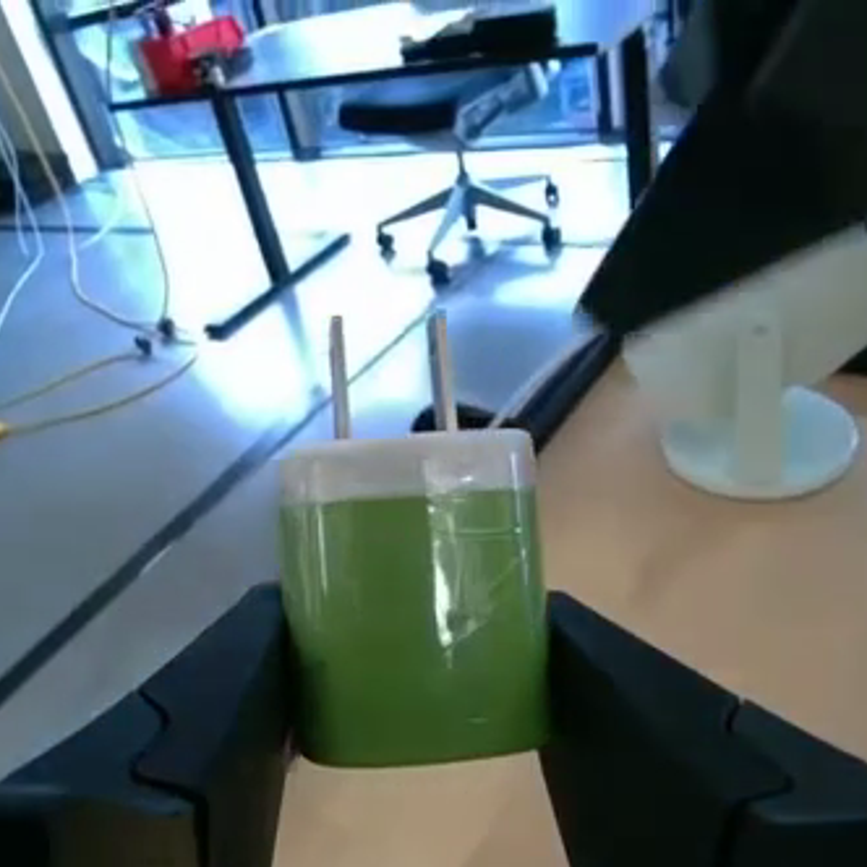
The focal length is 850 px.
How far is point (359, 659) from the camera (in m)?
0.09
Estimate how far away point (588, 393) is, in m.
0.59
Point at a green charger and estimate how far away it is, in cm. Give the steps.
Position in the image: (419, 607)
Edge pixels: (400, 439), (429, 764)
Size in the image = sqrt((429 - 400)**2 + (764 - 439)**2) = 326 px
Physical size ~ 3.4 cm
Depth = focal length * physical size / size in the image = 850 * 3.4 / 326 = 8.9 cm
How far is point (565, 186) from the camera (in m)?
3.16
